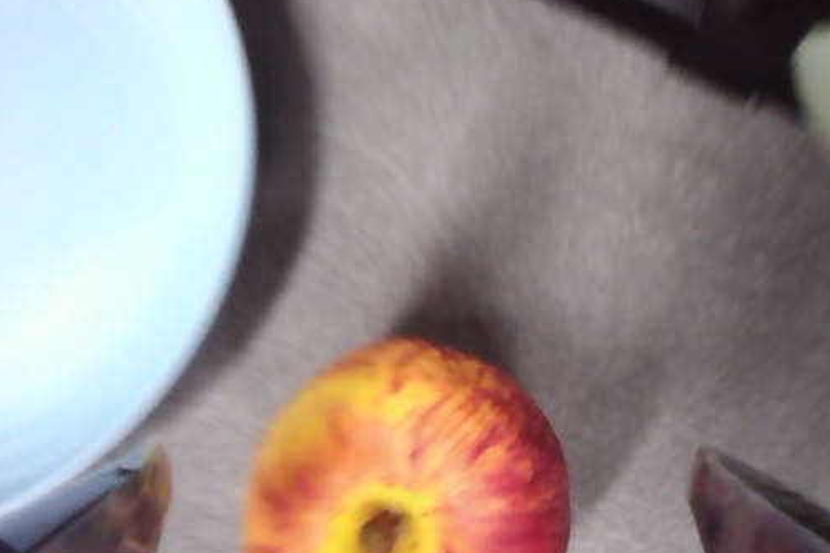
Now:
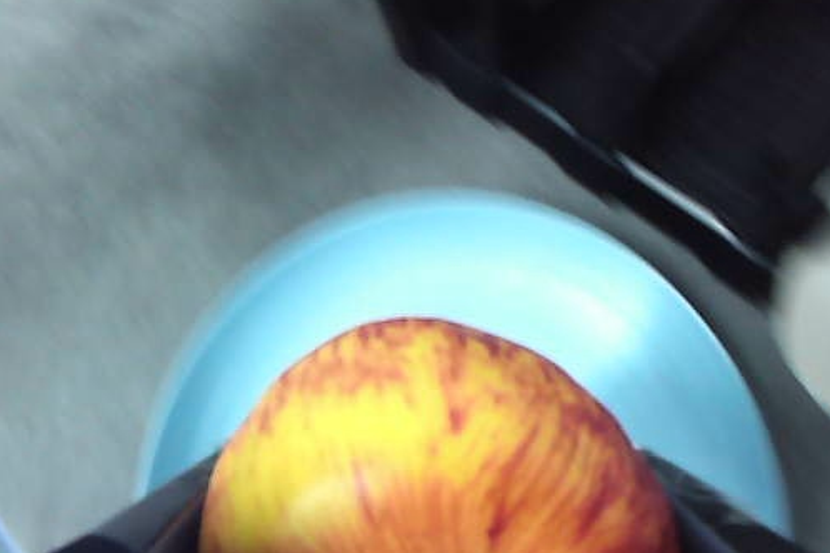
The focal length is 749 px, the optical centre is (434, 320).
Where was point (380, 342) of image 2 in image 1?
moved
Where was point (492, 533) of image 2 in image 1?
moved
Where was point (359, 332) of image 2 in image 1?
moved
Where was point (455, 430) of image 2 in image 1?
moved
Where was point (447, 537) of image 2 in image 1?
moved
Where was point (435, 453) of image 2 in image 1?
moved
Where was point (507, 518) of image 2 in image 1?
moved
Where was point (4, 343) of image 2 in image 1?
out of view
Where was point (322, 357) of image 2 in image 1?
moved
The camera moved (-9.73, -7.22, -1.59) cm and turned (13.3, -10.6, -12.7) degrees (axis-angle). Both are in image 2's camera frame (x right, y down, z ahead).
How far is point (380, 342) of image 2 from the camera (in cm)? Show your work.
In image 1: it moved, so can't triangulate
Depth ≈ 9.6 cm
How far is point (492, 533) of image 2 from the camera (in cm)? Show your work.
In image 1: it moved, so can't triangulate
Depth ≈ 8.4 cm
